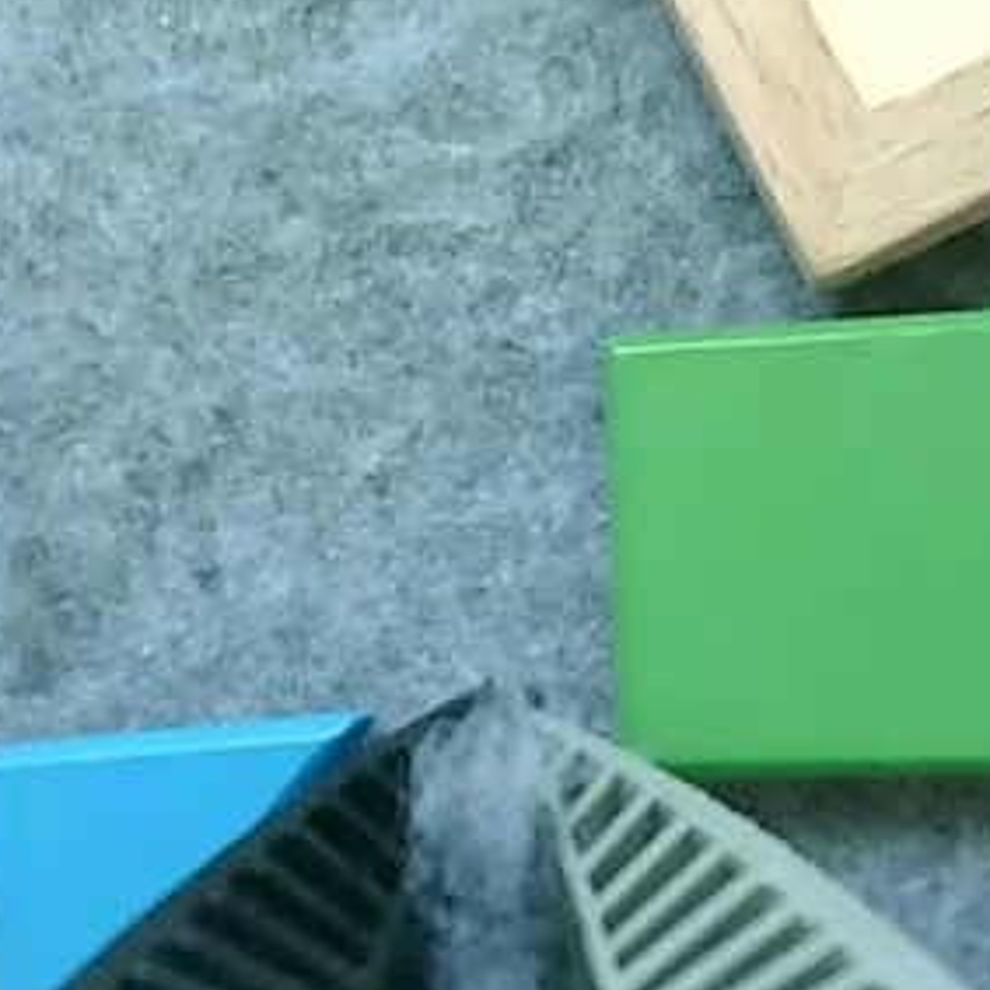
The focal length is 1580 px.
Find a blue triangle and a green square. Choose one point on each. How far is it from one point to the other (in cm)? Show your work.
Blue triangle: pixel (96, 827), depth: about 12.9 cm
Green square: pixel (844, 582), depth: about 12.0 cm
Gap across the image: about 6.3 cm
Depth gap = 12.9 - 12.0 = 0.9 cm
Total distance = sqrt(gap across the image^2 + depth gap^2) = sqrt(6.3^2 + 0.9^2) = 6.4 cm
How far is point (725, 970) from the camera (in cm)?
9.3
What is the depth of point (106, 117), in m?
0.14
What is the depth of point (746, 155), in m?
0.13
